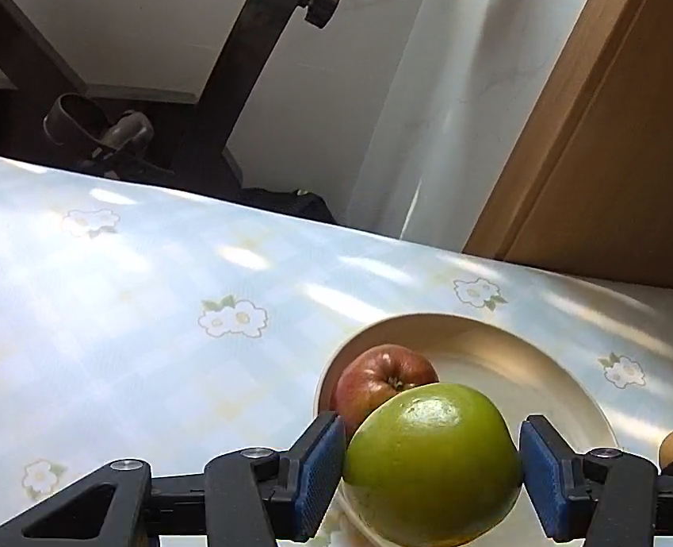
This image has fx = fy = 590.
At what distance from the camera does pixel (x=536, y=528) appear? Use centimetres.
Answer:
30.5 centimetres
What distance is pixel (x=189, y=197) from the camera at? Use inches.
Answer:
19.0 inches
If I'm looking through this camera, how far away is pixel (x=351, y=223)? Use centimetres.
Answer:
120.6 centimetres
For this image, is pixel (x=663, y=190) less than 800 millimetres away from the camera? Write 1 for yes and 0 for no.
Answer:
1
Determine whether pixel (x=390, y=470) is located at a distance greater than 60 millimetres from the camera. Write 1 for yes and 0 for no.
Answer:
1
